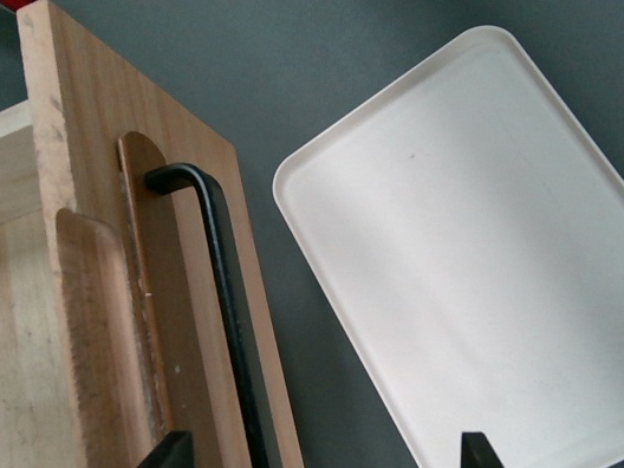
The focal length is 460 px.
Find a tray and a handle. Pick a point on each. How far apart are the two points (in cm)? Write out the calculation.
Tray: at (512, 298), depth ~ 39.3 cm
Handle: at (173, 177), depth ~ 19.1 cm
Difference across the image ~ 22.2 cm
Depth difference = 39.3 - 19.1 = 20.2 cm
Total distance = sqrt(difference across the image**2 + depth difference**2) = sqrt(22.2**2 + 20.2**2) = 30.0 cm
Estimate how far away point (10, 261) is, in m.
0.306
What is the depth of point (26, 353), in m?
0.295
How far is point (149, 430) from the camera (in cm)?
16.1
